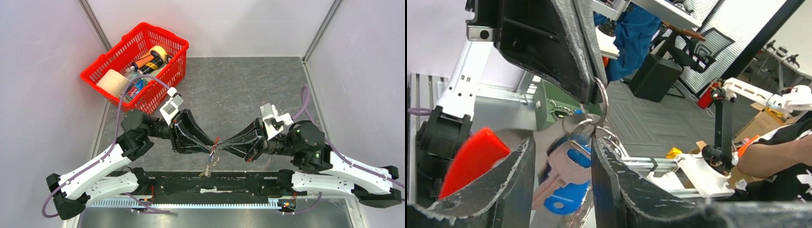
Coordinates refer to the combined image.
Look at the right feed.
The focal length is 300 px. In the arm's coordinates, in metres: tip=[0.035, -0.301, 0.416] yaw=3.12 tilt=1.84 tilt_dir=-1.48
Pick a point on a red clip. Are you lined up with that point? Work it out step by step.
Red clip: pixel (472, 159)
Spot straight below the gripper: (556, 155)
Gap right in the image ≈ -0.038 m
Gap up in the image ≈ -0.012 m
Image right, in the arm's axes = (cos(yaw), sin(yaw)) = (cos(3.12), sin(3.12)) = (-1.000, 0.022)
Image up, in the arm's axes = (-sin(yaw), cos(yaw)) = (-0.022, -1.000)
Move = gap right × image right + gap up × image up = -0.038 × (-1.000, 0.022) + (-0.012) × (-0.022, -1.000) = (0.038, 0.011) m
New position = tip + move = (0.035, -0.301) + (0.038, 0.011) = (0.073, -0.290) m
Length of the move = √(0.038² + 0.011²) = 0.040 m
Lined up (within 0.02 m)? 0.040 ≥ 0.02, so no
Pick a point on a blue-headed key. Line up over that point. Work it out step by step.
Blue-headed key: pixel (571, 199)
Spot straight below the gripper: (556, 155)
Gap right in the image ≈ 0.017 m
Gap up in the image ≈ -0.007 m
Image right, in the arm's axes = (cos(yaw), sin(yaw)) = (cos(3.12), sin(3.12)) = (-1.000, 0.022)
Image up, in the arm's axes = (-sin(yaw), cos(yaw)) = (-0.022, -1.000)
Move = gap right × image right + gap up × image up = 0.017 × (-1.000, 0.022) + (-0.007) × (-0.022, -1.000) = (-0.017, 0.007) m
New position = tip + move = (0.035, -0.301) + (-0.017, 0.007) = (0.018, -0.294) m
Length of the move = √((-0.017)² + 0.007²) = 0.018 m
Lined up already (within 0.02 m)? 0.018 < 0.02, so yes
